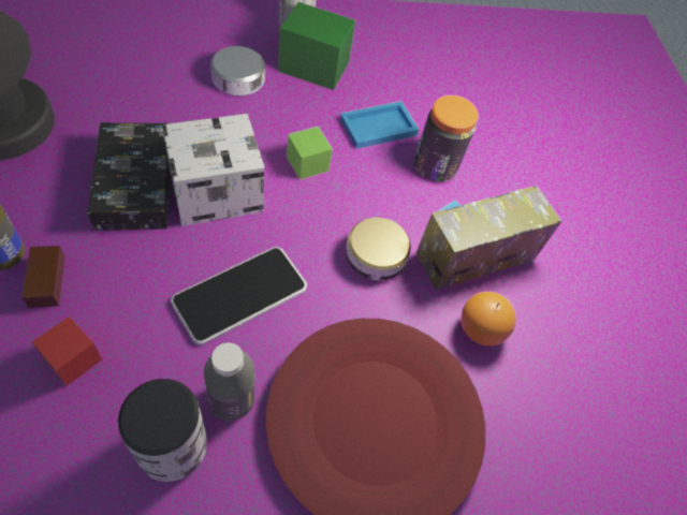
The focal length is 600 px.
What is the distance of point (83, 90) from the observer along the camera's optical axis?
92.2 centimetres

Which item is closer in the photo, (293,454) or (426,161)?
(293,454)

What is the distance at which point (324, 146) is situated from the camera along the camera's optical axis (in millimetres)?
854

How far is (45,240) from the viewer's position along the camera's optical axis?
77.0 centimetres

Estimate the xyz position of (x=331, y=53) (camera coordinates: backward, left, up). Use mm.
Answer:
(-931, 19, 319)

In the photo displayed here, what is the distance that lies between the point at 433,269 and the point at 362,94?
36.1cm

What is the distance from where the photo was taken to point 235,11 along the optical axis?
1073 mm

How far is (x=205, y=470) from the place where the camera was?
641mm

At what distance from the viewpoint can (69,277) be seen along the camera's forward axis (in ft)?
2.45

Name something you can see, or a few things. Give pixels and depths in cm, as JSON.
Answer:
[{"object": "phone", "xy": [237, 295], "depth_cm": 75.1}, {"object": "can", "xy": [163, 429], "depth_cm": 55.1}, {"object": "box", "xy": [130, 177], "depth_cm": 79.2}]

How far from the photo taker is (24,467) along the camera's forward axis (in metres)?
0.62

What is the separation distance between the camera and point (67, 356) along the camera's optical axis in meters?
0.64

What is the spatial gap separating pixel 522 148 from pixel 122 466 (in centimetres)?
73.8

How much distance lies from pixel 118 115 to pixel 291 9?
334mm

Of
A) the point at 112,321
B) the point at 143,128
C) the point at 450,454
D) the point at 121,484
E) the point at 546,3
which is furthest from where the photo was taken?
the point at 546,3

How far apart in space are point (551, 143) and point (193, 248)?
1.969 feet

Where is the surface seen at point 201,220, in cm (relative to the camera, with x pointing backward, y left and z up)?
(-80.9, 19.3, 5.0)

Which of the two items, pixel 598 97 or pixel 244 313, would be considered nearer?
pixel 244 313
